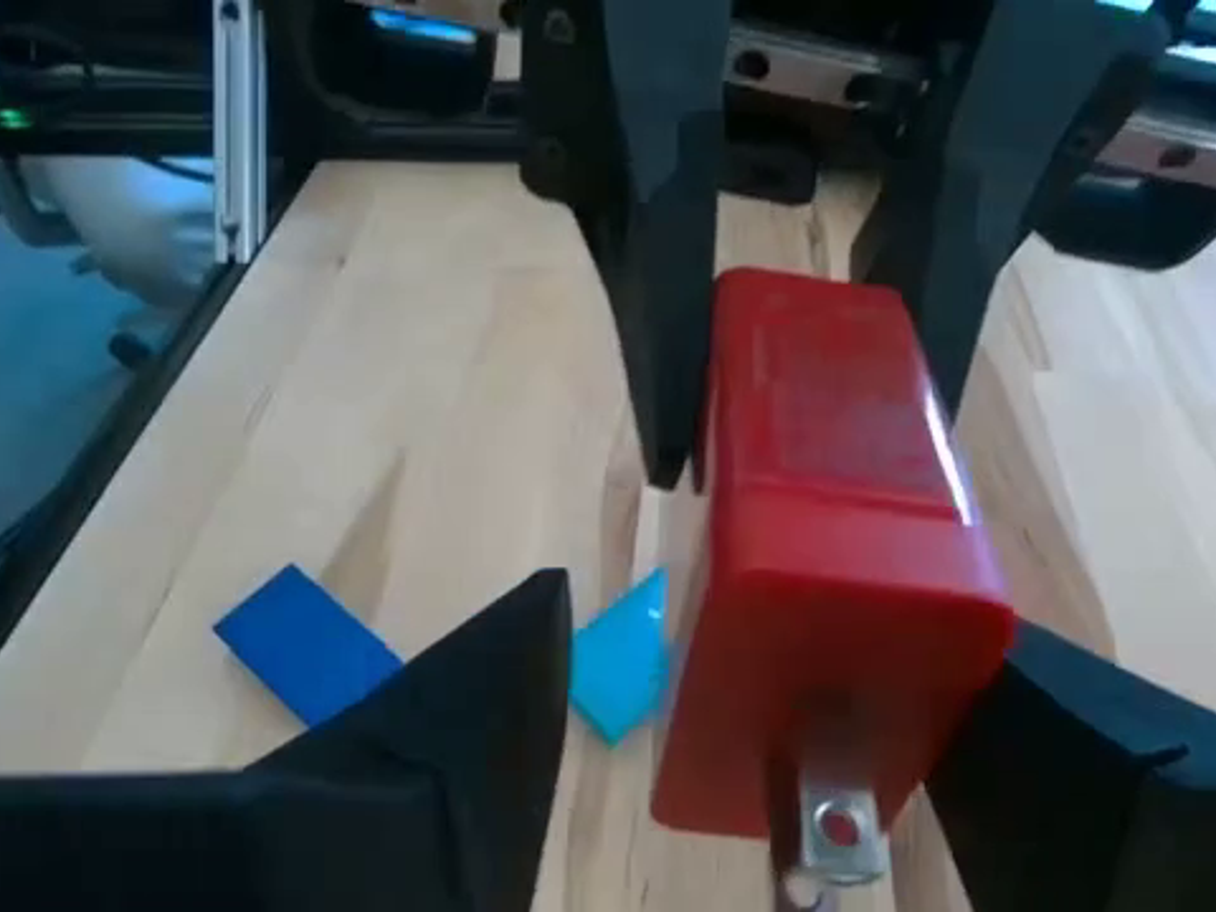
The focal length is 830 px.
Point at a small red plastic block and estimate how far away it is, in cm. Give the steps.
Position in the image: (855, 616)
Edges: (707, 548), (999, 585)
Span in the image = √((999 - 707)² + (585 - 548)²) = 294 px
True span ≈ 2.6 cm
Depth = focal length · true span / span in the image = 830 · 2.6 / 294 = 7.3 cm
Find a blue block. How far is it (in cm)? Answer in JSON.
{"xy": [312, 654], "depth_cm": 27.6}
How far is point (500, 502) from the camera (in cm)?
33.7
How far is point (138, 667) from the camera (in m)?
0.290
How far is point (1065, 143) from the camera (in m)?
0.129
